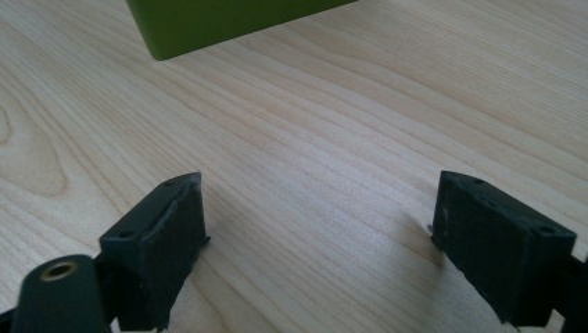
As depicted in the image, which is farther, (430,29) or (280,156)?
(430,29)

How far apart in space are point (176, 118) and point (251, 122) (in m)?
0.042

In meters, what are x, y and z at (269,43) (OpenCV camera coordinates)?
(-0.015, -0.082, 0.200)

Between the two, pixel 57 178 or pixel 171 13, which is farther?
pixel 171 13

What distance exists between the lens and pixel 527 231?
0.213ft

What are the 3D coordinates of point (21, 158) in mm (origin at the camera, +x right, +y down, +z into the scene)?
(-138, -4, 152)

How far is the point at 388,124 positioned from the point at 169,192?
0.416 feet

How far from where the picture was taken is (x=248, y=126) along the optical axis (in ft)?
0.545

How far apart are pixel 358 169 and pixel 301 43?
0.100 m

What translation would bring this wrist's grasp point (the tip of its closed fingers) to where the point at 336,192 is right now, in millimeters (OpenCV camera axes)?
(12, 4, 36)

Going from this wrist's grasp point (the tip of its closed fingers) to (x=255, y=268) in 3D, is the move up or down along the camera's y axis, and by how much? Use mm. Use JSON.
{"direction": "down", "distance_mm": 35}

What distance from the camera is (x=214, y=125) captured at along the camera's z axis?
0.166 metres

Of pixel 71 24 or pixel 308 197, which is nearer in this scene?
pixel 308 197

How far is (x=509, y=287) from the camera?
0.070m

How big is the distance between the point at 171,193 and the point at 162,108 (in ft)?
0.338

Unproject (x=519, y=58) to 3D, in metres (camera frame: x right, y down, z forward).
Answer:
(0.152, -0.073, 0.201)

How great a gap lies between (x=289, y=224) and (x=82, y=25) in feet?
0.651

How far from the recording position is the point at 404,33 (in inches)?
8.24

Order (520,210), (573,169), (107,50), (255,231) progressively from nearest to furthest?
(520,210), (255,231), (573,169), (107,50)

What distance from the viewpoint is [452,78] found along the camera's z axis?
18.9 cm

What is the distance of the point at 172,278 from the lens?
0.077 m

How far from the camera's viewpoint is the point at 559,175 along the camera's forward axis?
0.514 ft

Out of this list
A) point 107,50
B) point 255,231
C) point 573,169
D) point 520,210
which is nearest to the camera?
point 520,210

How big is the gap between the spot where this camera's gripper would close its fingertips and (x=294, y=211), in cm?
3.4

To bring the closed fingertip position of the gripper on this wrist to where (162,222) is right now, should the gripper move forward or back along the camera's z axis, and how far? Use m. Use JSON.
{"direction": "back", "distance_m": 0.040}

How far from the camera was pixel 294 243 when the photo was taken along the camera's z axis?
135 mm

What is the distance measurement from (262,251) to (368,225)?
0.164 feet
